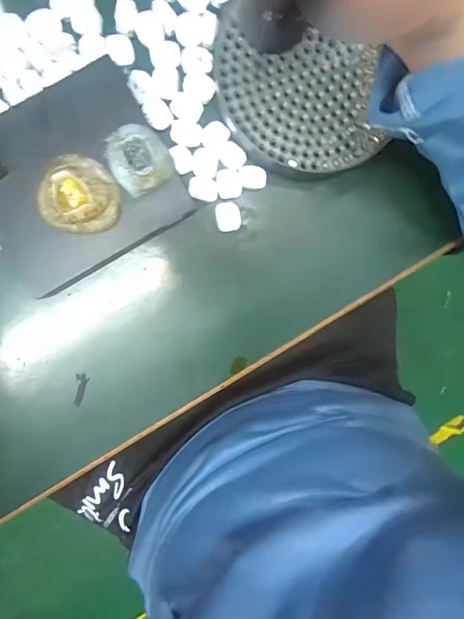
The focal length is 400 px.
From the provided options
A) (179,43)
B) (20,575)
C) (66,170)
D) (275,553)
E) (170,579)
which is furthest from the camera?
(20,575)

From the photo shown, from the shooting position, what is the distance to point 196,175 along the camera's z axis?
24.2 centimetres

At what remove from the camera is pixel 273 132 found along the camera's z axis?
23.9cm

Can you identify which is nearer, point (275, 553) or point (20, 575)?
point (275, 553)

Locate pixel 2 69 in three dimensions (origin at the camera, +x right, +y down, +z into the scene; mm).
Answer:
(-124, -130, 222)

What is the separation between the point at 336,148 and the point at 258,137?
4.7 centimetres

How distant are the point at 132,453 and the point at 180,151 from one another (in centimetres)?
34.6

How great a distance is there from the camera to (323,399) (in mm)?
402

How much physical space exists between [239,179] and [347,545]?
0.243 metres

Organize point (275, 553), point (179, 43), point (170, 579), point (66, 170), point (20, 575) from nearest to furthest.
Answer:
point (66, 170) → point (179, 43) → point (275, 553) → point (170, 579) → point (20, 575)

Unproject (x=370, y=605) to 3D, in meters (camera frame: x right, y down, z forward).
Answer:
(0.075, 0.160, 0.215)

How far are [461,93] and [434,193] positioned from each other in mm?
92

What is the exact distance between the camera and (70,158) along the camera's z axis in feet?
0.710

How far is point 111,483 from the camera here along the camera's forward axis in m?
0.453

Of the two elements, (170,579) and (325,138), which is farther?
(170,579)

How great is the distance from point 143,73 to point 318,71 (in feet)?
0.331

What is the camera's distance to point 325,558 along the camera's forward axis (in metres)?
0.257

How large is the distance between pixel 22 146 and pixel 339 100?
0.589ft

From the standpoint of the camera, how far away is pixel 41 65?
22.5cm

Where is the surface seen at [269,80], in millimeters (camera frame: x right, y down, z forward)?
(22, -132, 235)

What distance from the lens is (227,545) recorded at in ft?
0.985

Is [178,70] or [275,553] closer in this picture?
[178,70]

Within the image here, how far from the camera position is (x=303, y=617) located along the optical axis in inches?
8.81
